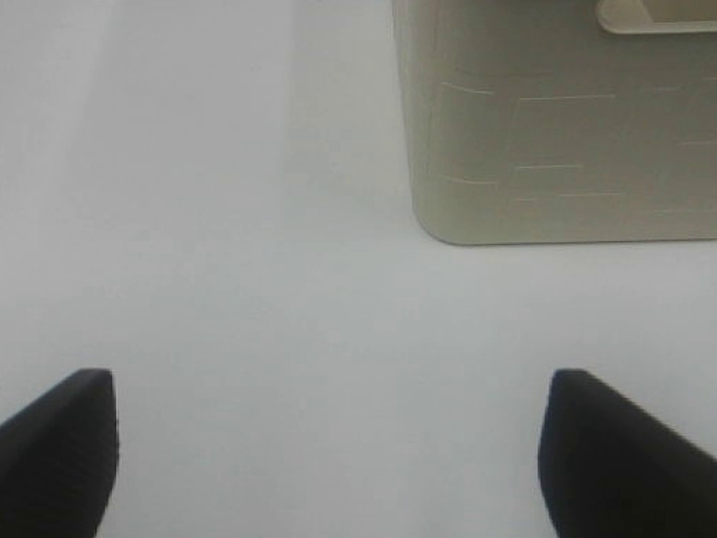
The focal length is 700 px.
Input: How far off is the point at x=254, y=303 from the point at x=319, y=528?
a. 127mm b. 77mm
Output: a. 127mm
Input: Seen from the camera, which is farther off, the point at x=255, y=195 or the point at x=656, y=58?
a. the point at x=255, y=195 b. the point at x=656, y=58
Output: a. the point at x=255, y=195
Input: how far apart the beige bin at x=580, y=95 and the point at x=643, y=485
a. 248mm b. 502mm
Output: a. 248mm
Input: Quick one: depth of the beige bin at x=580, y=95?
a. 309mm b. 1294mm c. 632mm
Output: a. 309mm
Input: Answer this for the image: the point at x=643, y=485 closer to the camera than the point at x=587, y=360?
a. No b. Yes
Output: b. Yes
